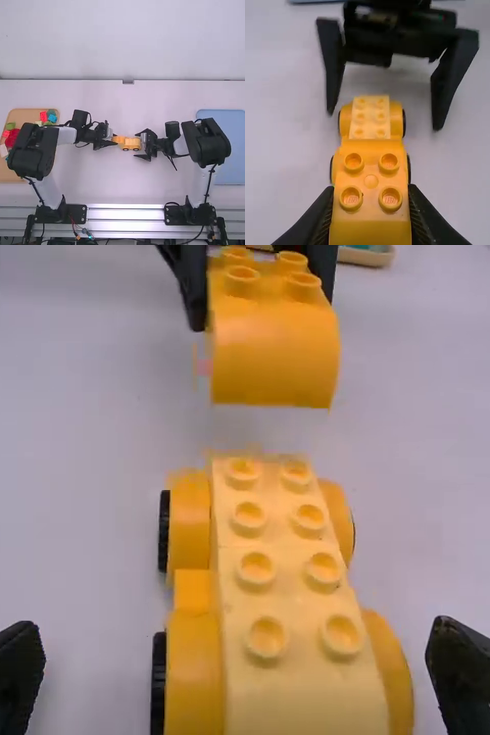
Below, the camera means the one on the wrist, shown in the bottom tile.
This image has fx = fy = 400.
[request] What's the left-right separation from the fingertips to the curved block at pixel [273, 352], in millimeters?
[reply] 10mm right
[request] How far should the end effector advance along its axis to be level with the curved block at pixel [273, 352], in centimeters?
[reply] 3.9cm
